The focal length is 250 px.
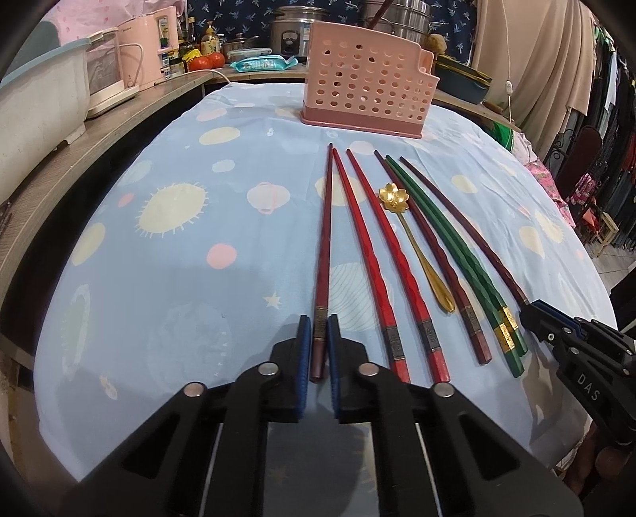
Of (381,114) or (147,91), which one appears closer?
(381,114)

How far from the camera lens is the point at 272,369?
78 millimetres

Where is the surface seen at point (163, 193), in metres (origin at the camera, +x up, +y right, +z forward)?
(0.059, -0.142, 0.185)

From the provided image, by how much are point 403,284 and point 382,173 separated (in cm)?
13.0

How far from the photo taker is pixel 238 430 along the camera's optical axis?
0.050 meters

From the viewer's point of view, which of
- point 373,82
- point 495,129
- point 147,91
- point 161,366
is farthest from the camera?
point 495,129

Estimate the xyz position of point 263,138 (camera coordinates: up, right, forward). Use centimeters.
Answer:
(13.8, -6.4, 25.5)

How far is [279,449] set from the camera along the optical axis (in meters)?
0.084

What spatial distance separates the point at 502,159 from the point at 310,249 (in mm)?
439

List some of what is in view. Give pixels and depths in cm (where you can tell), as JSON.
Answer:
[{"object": "gold flower spoon", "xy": [395, 199], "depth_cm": 19.3}, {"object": "pink perforated utensil holder", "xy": [365, 80], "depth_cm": 24.6}, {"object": "wooden shelf", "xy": [80, 139]}, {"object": "blue tablecloth", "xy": [179, 278], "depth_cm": 13.4}]

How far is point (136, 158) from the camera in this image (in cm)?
22.9

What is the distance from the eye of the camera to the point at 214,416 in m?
0.063

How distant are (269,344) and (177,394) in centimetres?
6.0

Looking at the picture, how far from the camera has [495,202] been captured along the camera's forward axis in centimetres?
22.8

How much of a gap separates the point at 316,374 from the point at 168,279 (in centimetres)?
10.5

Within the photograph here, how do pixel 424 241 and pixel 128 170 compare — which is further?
pixel 128 170

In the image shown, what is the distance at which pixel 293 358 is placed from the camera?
0.089m

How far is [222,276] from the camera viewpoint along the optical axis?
139mm
